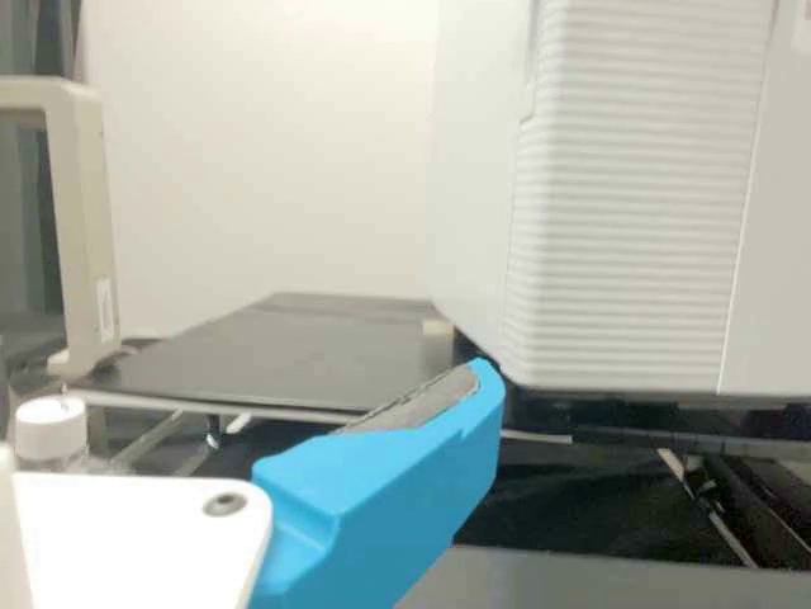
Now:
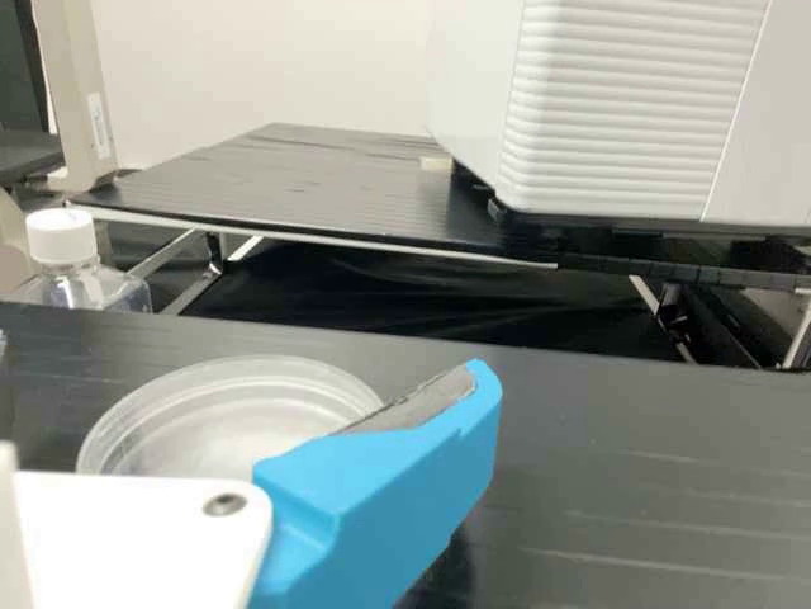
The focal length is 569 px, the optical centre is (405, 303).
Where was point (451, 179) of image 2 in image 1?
[453, 345]
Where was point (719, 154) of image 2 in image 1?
[724, 325]
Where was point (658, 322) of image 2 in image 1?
[685, 490]
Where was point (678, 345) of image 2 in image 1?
[711, 515]
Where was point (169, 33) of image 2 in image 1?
[186, 215]
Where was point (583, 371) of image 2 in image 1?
[616, 583]
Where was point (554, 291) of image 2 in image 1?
[569, 455]
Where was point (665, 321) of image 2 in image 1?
[693, 488]
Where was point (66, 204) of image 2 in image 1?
[62, 390]
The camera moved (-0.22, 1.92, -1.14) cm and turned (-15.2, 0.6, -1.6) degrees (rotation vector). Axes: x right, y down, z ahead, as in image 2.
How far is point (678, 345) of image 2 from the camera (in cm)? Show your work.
In image 1: (711, 515)
Lens distortion: small
With the camera's turn undone = (711, 515) rotated by (15.2, -0.6, 1.6) degrees = (682, 362)
Disparity in y = 362 - 345 = 17 px
Pixels from centre = 362 - 303 = 59 px
Depth = (focal length * move down - pixels from centre * move ahead) / disparity = (569 * 1.92 - 59 * (-1.14)) / 17 = (1092.48 - (-67.26)) / 17 = 1159.74 / 17 = 68.2 cm
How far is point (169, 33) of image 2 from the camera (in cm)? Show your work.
In image 1: (186, 215)
Lens distortion: small
With the camera's turn undone = (186, 215) rotated by (15.2, -0.6, 1.6) degrees = (165, 42)
Disparity in y = 42 - 33 = 9 px, too small to triangulate
Depth ≈ 114.1 cm
